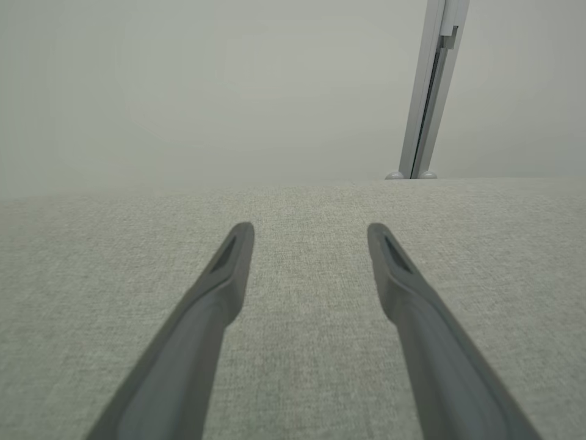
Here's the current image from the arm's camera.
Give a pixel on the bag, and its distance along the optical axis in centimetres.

Not in this picture.

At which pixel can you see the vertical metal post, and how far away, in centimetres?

x=430, y=91, 52 cm

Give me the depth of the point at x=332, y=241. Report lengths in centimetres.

20 cm.

